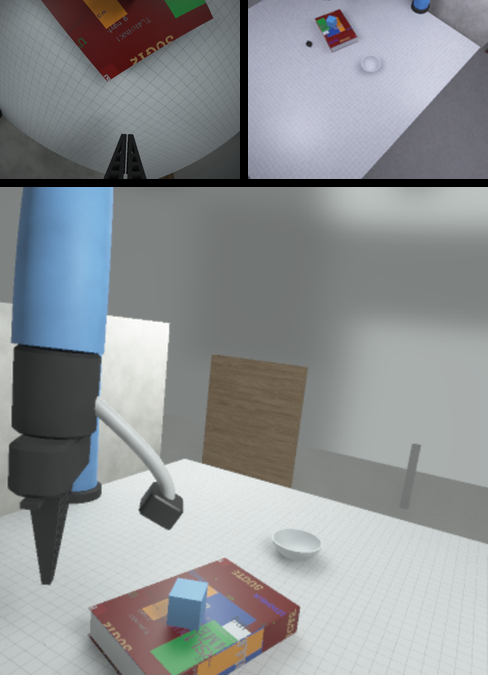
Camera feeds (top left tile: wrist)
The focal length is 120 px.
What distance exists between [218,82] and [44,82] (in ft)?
0.897

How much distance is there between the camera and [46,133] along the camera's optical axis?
0.829 feet

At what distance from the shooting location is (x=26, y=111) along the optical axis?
22.1cm

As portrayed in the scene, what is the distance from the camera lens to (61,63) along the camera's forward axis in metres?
0.157

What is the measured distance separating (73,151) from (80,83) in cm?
21.0

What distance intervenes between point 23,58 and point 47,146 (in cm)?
25.5

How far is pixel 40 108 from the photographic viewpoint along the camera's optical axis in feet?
0.686

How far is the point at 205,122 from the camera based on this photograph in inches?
7.61

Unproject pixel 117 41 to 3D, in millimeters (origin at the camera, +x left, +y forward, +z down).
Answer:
(2, 106, -43)

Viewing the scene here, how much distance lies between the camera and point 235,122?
0.192 metres

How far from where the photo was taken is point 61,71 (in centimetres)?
16.3

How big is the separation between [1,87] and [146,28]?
31.5 centimetres

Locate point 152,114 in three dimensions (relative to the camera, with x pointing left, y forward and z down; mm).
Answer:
(-52, 189, 39)

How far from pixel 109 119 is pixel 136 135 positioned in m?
0.061

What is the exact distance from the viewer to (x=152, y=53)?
14.1 cm

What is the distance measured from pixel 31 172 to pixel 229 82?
55.2 cm

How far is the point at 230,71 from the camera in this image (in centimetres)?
13.7

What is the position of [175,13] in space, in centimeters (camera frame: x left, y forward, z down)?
(-4.8, 8.7, -6.7)
